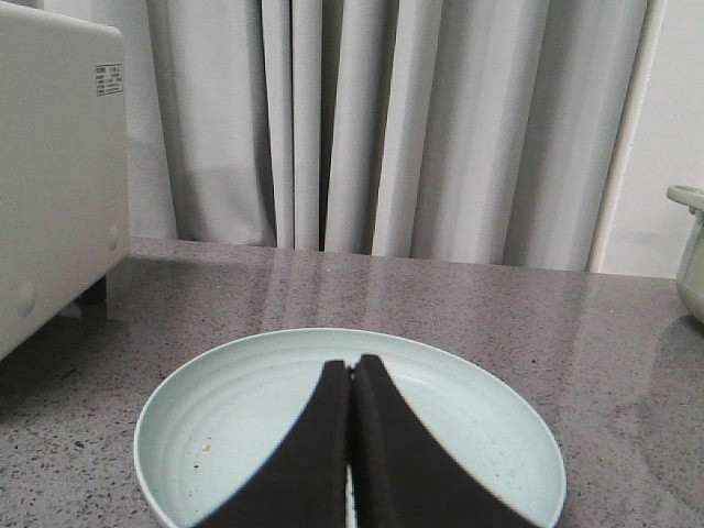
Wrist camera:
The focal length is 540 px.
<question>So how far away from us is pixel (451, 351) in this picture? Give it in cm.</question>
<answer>41.1 cm</answer>
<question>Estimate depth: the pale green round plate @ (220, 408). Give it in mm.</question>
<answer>298 mm</answer>
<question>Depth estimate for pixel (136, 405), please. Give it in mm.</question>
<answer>307 mm</answer>
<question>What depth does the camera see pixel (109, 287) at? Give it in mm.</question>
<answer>466 mm</answer>
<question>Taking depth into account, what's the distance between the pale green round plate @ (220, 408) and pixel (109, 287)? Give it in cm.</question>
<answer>22.4 cm</answer>
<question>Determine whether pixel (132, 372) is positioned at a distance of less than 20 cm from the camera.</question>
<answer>no</answer>
